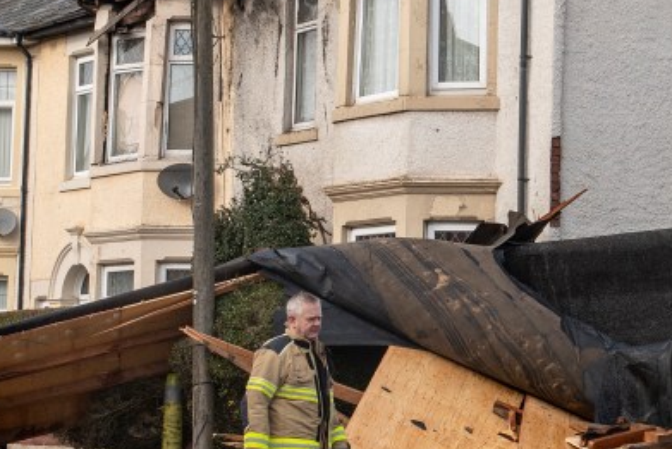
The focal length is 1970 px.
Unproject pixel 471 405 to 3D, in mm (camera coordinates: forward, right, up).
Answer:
(15730, 1080, -1432)

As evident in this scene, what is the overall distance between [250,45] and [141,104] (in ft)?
7.37

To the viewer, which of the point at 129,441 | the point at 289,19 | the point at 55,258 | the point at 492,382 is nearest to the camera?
the point at 492,382

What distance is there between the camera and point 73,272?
27.9m

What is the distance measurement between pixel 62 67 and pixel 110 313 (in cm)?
1152

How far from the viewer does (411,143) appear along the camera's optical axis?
65.9ft

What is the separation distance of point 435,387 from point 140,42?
1115 centimetres

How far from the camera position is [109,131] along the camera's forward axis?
1035 inches

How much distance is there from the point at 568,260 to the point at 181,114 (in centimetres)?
947

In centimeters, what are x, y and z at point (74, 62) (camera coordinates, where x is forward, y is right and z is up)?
(2790, -371, 230)

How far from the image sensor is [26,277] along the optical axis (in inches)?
1147

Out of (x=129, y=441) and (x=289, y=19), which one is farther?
(x=289, y=19)

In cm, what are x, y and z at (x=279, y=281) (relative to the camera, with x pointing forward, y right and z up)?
(1689, -49, -48)

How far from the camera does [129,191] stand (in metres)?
25.5

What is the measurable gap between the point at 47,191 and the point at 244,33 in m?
5.99

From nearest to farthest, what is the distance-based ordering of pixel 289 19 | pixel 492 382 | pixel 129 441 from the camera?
1. pixel 492 382
2. pixel 129 441
3. pixel 289 19

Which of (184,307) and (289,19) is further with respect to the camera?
(289,19)

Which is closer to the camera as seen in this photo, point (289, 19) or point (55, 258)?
point (289, 19)

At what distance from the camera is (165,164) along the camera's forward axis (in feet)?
82.2

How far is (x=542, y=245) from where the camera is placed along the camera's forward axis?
17.0m

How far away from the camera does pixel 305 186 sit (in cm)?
2236

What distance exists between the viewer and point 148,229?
2516 centimetres

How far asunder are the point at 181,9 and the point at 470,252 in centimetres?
933
